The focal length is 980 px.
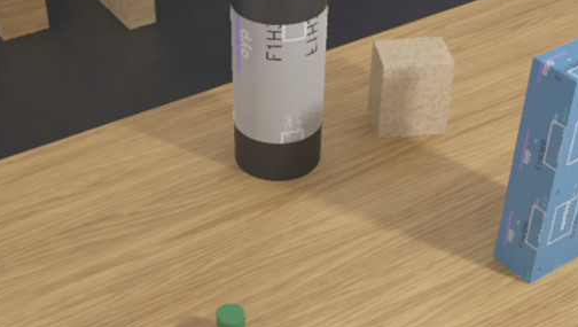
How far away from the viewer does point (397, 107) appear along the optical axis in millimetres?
875

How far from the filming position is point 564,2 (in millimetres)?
1102

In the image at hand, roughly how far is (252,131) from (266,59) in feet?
0.241

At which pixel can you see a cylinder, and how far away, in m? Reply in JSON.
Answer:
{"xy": [231, 324], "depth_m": 0.674}

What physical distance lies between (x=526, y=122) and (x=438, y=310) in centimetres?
15.0

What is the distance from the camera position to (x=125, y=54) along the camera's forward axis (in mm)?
2370

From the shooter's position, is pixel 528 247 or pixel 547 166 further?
pixel 528 247

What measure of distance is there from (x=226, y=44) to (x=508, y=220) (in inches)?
68.40

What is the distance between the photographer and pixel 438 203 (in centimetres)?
82.0

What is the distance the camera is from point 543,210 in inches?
27.72

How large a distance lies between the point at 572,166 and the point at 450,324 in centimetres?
13.9

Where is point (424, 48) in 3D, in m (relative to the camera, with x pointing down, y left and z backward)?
(-0.100, -0.119, -0.873)

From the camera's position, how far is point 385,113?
0.877 meters

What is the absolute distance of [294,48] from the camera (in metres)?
0.765

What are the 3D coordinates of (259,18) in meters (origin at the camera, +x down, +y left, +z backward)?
(-0.110, 0.022, -0.751)

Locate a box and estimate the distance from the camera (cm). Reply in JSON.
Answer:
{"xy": [409, 86], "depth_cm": 86.3}

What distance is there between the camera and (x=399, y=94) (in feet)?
2.844
